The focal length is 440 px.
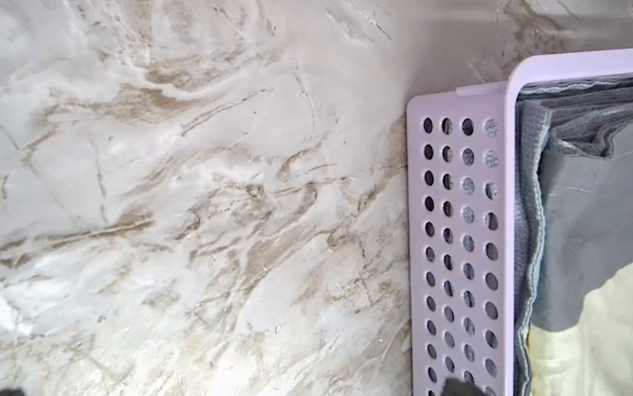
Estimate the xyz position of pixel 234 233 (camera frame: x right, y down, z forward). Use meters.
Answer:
(-0.048, 0.018, 0.251)

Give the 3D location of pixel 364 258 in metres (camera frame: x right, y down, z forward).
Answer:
(0.027, 0.034, 0.297)

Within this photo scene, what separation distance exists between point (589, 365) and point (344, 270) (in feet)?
0.521

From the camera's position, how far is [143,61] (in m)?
0.209

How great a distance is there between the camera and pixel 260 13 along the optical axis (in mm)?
234

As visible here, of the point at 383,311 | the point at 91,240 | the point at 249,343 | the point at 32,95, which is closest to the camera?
the point at 32,95

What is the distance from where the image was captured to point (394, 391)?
12.93 inches

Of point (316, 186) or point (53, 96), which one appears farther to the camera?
point (316, 186)

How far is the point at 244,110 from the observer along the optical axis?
0.786 ft

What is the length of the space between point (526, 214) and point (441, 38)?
11.3 cm

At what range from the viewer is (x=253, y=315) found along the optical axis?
0.873 feet

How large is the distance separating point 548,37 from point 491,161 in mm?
154

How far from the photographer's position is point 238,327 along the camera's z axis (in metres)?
0.263

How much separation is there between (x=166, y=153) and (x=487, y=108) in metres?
0.161

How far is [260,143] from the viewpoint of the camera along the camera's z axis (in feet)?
0.814

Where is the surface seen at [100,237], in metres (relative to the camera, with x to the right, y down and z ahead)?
(-0.111, 0.019, 0.215)

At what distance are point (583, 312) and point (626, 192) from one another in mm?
73

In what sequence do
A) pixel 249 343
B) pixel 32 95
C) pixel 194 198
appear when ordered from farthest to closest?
pixel 249 343
pixel 194 198
pixel 32 95

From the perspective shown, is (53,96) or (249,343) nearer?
(53,96)

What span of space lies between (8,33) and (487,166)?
0.237 metres

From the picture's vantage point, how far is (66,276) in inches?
8.29

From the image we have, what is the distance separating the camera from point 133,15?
202 millimetres

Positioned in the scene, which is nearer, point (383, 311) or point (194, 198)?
point (194, 198)
